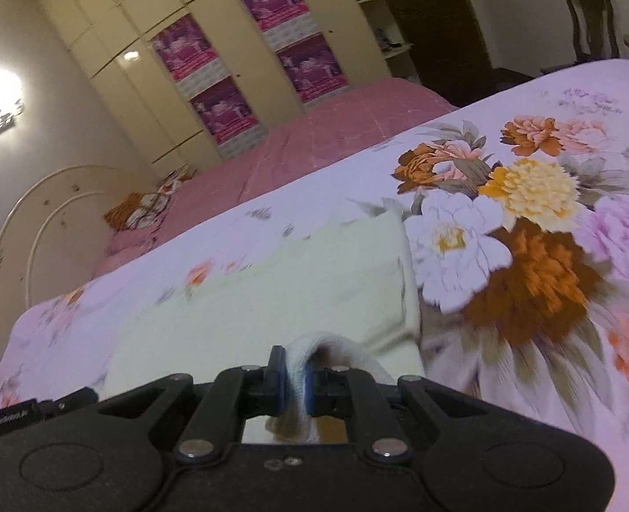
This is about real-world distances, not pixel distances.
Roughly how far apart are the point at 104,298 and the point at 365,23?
251.4cm

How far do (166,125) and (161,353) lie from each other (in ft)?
8.431

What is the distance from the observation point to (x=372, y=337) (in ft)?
0.801

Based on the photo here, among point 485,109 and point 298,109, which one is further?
point 298,109

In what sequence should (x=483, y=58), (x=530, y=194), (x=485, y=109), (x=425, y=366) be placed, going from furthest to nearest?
(x=483, y=58) > (x=485, y=109) > (x=530, y=194) > (x=425, y=366)

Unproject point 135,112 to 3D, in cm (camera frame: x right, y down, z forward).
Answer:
(-146.0, -122.4, 225.9)

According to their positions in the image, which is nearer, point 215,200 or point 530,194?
point 530,194

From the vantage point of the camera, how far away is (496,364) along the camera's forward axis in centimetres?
19.4

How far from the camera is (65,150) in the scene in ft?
5.368

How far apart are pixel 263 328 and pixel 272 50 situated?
8.021ft

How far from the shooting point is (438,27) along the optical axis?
2.361 meters

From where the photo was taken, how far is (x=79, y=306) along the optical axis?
1.941 ft

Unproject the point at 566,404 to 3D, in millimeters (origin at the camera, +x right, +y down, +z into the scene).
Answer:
(161, 89, 146)

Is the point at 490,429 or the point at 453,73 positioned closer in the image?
the point at 490,429

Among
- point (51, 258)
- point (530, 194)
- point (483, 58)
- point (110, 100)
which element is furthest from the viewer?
point (483, 58)

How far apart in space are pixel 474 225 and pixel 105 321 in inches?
23.15

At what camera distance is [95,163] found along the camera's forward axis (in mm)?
1901

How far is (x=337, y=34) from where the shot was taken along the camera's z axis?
2078mm

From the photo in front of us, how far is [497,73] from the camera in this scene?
8.321 ft

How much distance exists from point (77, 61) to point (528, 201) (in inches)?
123.52

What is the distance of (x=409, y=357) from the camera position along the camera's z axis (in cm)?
22.1

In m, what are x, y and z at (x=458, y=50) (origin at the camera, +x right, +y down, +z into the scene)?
(1.401, -1.984, 2.487)

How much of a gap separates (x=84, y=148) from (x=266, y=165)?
57.66 inches
